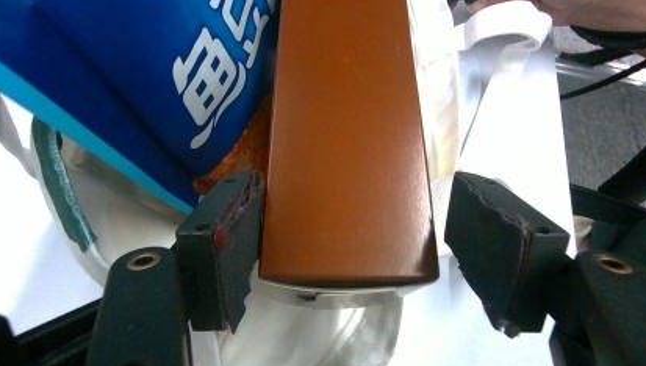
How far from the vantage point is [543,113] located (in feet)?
1.034

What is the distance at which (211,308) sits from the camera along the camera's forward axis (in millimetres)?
73

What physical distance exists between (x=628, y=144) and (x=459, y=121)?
3.992ft

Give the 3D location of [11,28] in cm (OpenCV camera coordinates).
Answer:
(-6.5, -3.2, 7.0)

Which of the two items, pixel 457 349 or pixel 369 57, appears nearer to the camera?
pixel 369 57

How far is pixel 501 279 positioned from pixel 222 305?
6.3 centimetres

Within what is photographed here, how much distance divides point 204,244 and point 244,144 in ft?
0.358

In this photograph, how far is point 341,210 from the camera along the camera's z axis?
0.099m

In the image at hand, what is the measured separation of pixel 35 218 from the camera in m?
0.255

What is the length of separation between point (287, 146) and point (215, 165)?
63 mm

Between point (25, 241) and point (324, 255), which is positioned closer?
point (324, 255)

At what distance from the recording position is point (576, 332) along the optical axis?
63 millimetres

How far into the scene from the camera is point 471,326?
0.778 feet

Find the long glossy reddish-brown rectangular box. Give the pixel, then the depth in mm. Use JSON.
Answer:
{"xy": [348, 144], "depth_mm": 112}

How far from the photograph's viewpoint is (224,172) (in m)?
0.170

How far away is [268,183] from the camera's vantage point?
10.4 centimetres

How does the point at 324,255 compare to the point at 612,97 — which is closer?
the point at 324,255

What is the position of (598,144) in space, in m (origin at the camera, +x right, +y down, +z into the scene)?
(0.855, -0.119, 1.046)
